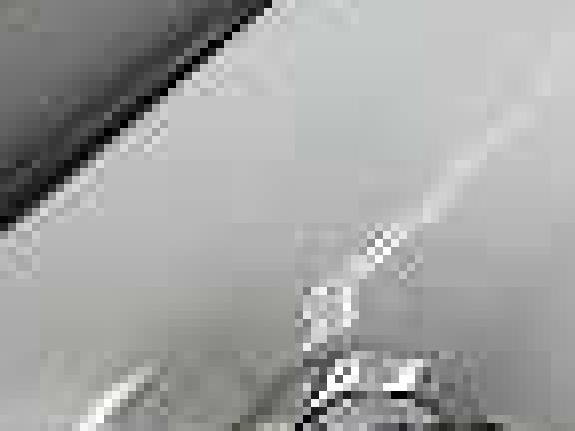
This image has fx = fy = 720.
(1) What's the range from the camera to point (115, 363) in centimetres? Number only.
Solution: 14.6
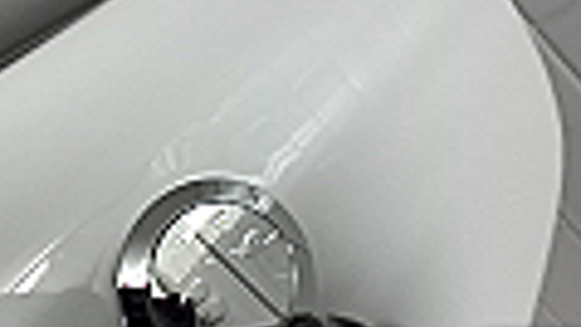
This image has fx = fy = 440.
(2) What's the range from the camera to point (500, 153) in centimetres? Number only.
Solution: 20.7
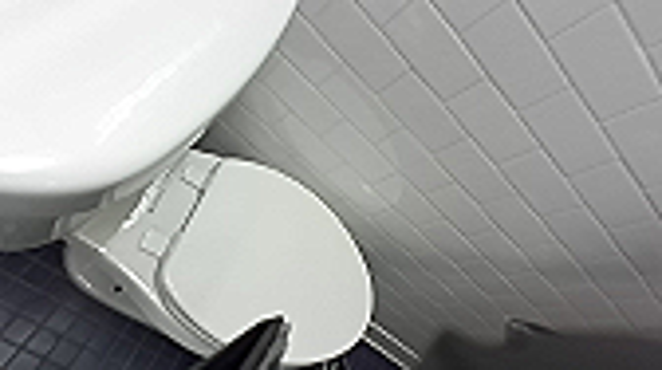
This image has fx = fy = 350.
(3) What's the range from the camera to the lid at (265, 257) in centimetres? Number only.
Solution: 65.6
